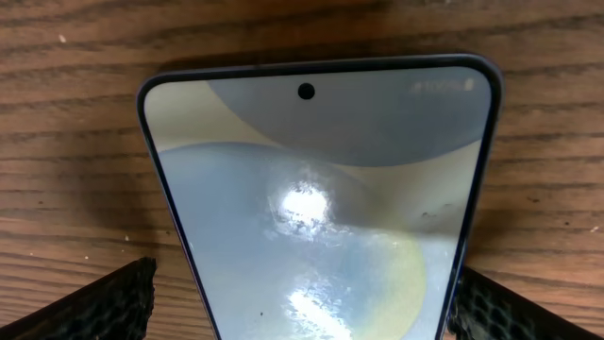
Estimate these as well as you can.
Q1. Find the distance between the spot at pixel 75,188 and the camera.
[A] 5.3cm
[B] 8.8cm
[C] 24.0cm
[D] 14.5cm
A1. B

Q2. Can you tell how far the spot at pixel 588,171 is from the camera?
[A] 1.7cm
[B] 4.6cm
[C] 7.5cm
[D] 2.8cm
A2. C

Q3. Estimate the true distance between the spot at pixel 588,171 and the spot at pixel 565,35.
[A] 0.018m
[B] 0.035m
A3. B

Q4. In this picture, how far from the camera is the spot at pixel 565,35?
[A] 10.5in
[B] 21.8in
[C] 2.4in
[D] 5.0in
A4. C

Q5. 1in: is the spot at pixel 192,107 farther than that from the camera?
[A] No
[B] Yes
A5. B

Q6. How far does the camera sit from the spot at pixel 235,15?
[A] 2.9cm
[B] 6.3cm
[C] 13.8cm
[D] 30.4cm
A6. B

